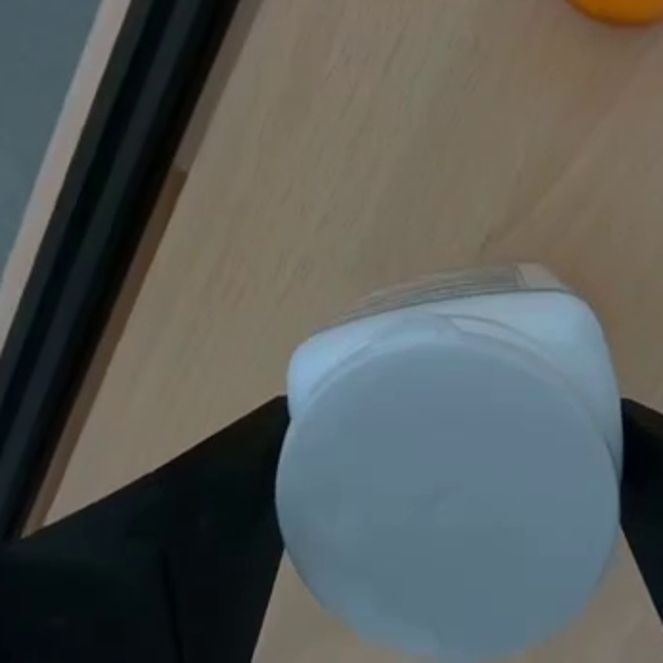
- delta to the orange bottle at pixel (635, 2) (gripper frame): 3.6 cm to the right, 7.4 cm up and 4.3 cm forward
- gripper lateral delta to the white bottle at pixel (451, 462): 0.5 cm to the left
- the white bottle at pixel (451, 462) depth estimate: 7.1 cm
